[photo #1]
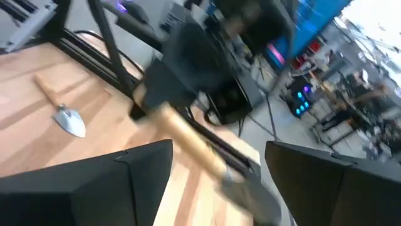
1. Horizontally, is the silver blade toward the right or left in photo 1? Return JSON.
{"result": "left"}
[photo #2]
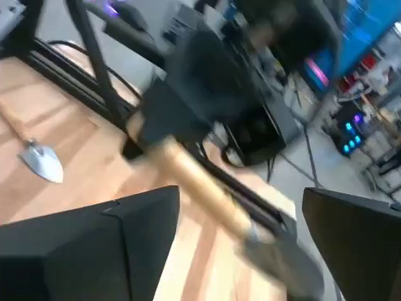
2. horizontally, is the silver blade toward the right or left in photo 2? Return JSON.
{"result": "left"}
